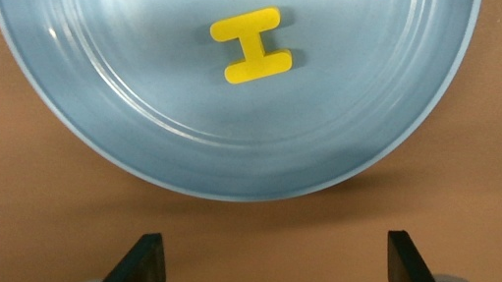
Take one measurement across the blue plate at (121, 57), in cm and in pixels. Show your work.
True size ≈ 19.1 cm
Opposite edges: (4, 30), (472, 30)
Apparent size = 472 - 4 = 468 px
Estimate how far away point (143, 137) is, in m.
0.182
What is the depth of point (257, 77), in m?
0.174
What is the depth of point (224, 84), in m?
0.183
